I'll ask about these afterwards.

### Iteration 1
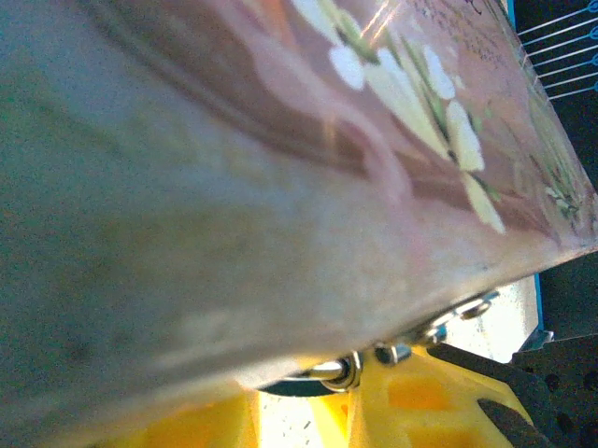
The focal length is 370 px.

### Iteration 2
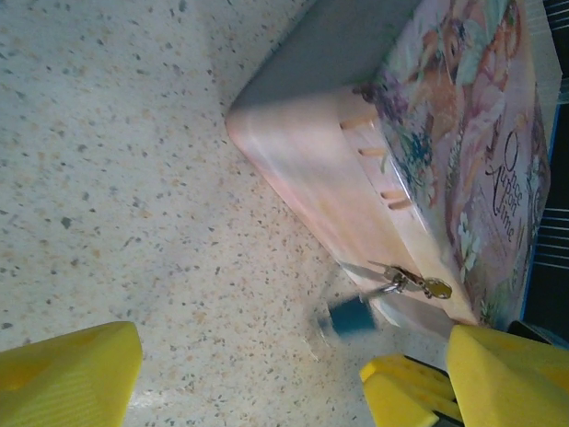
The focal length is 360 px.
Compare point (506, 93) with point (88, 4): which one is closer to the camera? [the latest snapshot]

point (88, 4)

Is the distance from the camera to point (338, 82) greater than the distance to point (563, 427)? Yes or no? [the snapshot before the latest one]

no

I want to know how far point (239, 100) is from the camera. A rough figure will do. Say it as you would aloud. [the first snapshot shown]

five centimetres

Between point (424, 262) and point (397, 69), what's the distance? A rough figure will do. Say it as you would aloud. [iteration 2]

nine centimetres

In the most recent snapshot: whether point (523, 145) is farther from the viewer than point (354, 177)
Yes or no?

yes

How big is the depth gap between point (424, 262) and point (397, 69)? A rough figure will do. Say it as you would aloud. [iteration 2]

five centimetres

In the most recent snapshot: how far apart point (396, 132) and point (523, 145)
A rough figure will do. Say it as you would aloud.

seventeen centimetres

